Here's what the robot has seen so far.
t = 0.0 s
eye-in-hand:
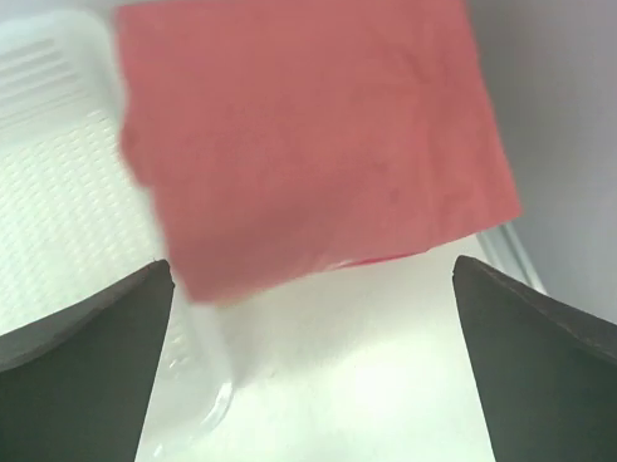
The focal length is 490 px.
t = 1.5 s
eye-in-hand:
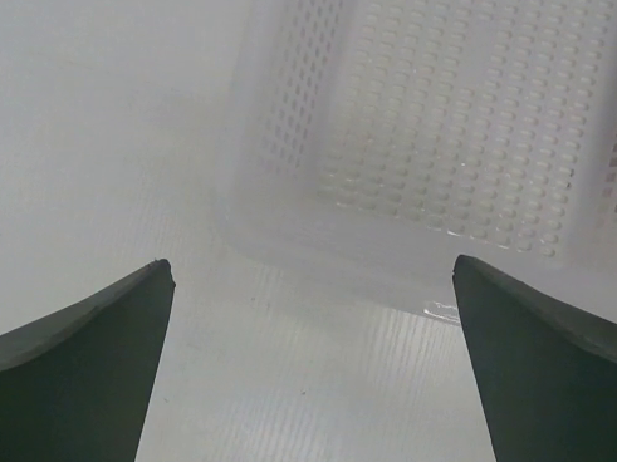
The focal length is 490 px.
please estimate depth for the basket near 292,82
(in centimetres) 30.1 centimetres
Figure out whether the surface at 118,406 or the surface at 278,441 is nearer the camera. the surface at 118,406
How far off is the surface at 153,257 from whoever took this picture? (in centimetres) 37.4 centimetres
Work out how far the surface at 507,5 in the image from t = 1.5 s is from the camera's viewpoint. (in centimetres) 36.3 centimetres
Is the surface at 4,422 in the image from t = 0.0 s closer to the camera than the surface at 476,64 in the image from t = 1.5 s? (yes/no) yes
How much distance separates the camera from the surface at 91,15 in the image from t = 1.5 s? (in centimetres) 38.7 centimetres
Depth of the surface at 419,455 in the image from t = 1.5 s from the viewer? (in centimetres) 36.0 centimetres
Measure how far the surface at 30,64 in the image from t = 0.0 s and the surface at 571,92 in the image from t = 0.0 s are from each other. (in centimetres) 44.8 centimetres
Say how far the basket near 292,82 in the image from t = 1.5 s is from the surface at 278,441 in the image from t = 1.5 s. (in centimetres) 25.3 centimetres
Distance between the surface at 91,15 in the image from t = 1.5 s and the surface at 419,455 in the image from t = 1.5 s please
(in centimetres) 42.2 centimetres
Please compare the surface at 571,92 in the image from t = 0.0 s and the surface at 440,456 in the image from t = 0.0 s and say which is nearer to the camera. the surface at 571,92 in the image from t = 0.0 s
